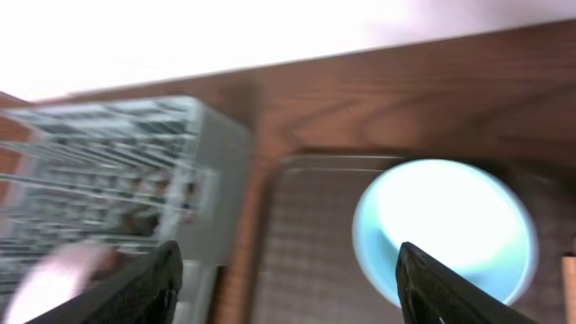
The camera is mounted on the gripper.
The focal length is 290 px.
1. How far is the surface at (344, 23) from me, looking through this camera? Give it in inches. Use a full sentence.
The depth of the surface at (344, 23) is 12.1 in.
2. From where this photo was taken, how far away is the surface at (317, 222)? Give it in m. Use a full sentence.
The z-distance from the camera to the surface at (317, 222) is 0.312 m.
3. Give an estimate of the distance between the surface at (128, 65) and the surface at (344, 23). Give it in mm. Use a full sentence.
The distance separating the surface at (128, 65) and the surface at (344, 23) is roughly 340 mm.
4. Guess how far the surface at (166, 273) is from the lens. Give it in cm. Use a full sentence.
Relative to the camera, the surface at (166, 273) sits at a depth of 8.6 cm.
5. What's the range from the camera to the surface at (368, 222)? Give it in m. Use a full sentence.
The distance from the camera to the surface at (368, 222) is 0.255 m.
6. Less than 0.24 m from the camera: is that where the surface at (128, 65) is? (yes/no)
no
